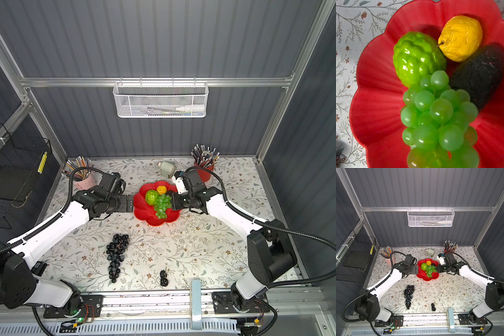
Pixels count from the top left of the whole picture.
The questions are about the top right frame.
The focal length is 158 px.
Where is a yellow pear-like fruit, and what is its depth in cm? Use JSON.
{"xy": [462, 37], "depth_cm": 18.0}
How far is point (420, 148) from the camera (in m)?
0.125
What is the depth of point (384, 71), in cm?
26.1
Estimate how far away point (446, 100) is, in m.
0.127
